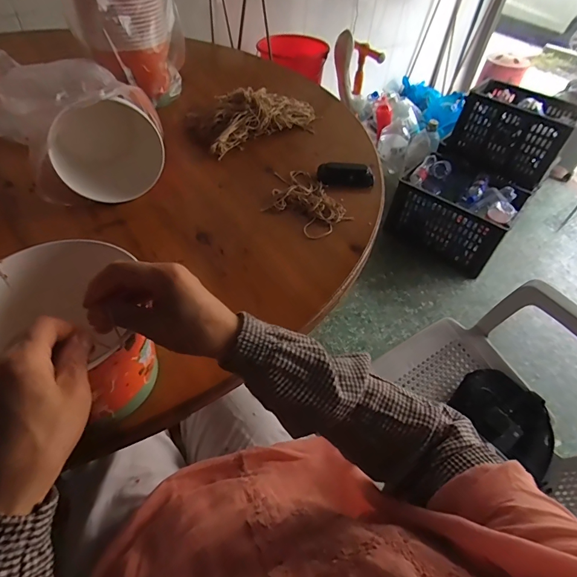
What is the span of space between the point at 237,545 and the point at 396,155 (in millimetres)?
1980

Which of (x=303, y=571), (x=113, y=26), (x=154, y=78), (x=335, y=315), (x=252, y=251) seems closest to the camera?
(x=303, y=571)

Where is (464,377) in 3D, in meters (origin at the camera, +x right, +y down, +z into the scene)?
(0.408, 0.207, 0.866)

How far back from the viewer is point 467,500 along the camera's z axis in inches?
10.70

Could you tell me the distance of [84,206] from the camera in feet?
2.053

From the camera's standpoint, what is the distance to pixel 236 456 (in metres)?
0.524

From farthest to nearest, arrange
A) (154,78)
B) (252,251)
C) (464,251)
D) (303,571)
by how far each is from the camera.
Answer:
(464,251) > (154,78) > (252,251) > (303,571)

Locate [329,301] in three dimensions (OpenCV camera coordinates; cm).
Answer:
(6.0, 1.9, 54.3)

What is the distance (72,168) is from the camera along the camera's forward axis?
646mm

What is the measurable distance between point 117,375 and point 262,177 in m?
0.494

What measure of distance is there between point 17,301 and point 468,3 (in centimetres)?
269.9

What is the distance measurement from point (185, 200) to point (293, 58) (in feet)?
4.208

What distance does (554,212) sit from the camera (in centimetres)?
194.0

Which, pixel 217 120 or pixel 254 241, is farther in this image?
pixel 217 120

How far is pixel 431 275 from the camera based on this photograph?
168.7 cm

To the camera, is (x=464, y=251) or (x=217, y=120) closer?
(x=217, y=120)

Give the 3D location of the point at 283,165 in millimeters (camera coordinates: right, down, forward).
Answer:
(-10, -247, 753)

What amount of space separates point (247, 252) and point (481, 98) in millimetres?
1487

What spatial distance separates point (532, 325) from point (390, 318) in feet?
1.806

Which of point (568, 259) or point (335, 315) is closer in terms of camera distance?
point (335, 315)

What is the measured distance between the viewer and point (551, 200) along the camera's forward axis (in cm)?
203.8

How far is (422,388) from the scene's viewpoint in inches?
33.39

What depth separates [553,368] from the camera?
4.259ft
